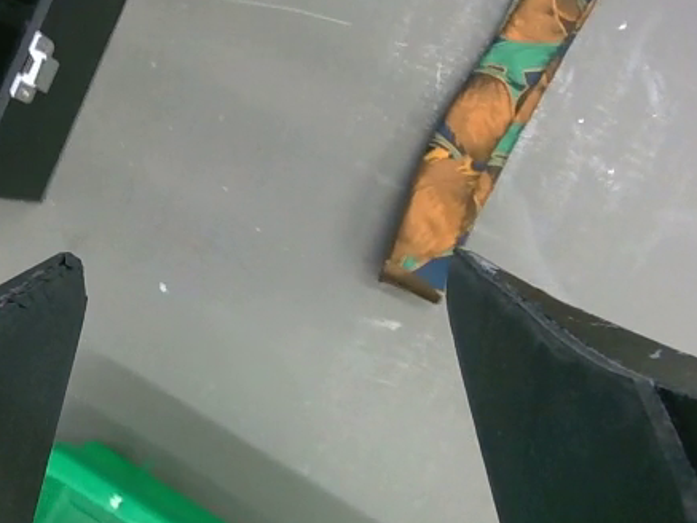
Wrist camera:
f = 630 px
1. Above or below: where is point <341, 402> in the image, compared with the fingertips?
below
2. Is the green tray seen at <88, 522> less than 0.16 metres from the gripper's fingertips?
no
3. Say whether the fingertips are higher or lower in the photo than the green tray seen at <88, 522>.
higher
